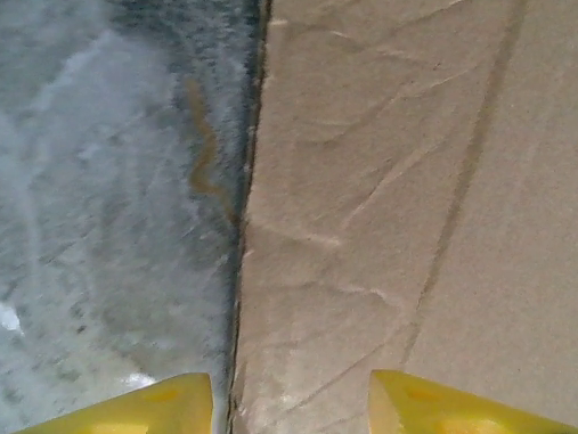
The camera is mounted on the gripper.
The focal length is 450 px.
| the cardboard @ <401, 158> distance to camera (centimetres) | 9.4 |
| the point at <189, 324> distance to camera (centimetres) | 9.2 |
| the point at <511, 333> distance to camera (centimetres) | 13.9 |
| the point at <482, 375> distance to camera (centimetres) | 14.4 |
| the point at <568, 358> distance to camera (centimetres) | 16.1 |
| the point at <572, 26> distance to camera (centimetres) | 9.5 |
